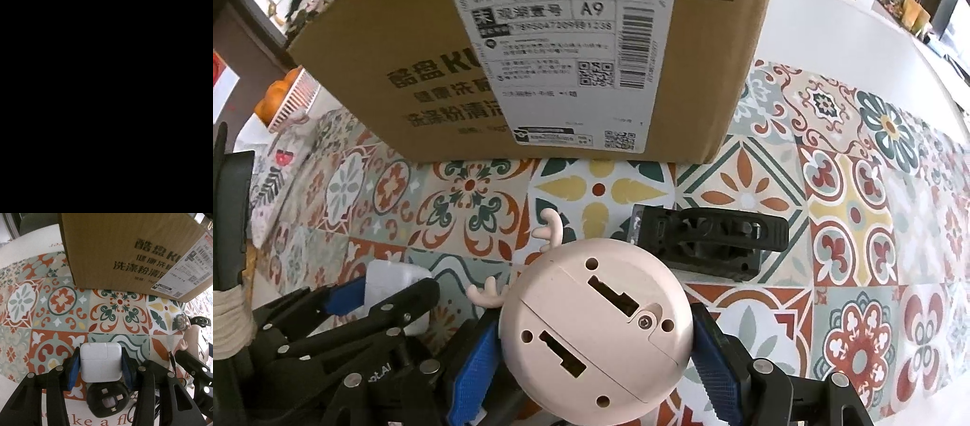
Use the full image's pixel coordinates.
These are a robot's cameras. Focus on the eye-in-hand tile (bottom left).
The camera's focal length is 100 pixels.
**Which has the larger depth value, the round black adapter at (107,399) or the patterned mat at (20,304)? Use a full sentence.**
Comparing how far the round black adapter at (107,399) and the patterned mat at (20,304) are from the camera, the farther is the patterned mat.

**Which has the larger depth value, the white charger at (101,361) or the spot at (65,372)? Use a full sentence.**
Comparing how far the white charger at (101,361) and the spot at (65,372) are from the camera, the farther is the white charger at (101,361).

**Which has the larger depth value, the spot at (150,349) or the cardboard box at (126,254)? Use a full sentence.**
Comparing how far the spot at (150,349) and the cardboard box at (126,254) are from the camera, the farther is the spot at (150,349).

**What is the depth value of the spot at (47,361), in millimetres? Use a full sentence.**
Seen from the camera, the spot at (47,361) lies at a depth of 117 millimetres.

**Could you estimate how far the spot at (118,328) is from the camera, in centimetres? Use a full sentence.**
From where the picture was taken, the spot at (118,328) is about 14.4 centimetres away.

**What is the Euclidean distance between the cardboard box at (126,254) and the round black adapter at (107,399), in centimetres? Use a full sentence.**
Taking depth into account, the cardboard box at (126,254) and the round black adapter at (107,399) are 16.0 centimetres apart.

